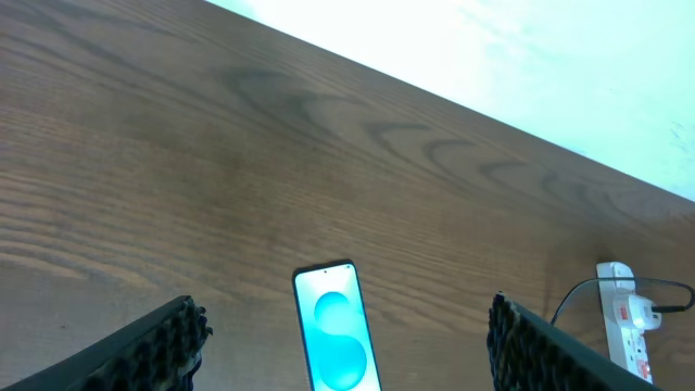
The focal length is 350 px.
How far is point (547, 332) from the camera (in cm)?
7.6
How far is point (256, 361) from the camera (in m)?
0.349
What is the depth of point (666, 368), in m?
0.590
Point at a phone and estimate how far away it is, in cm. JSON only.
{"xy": [341, 362], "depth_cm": 37.3}
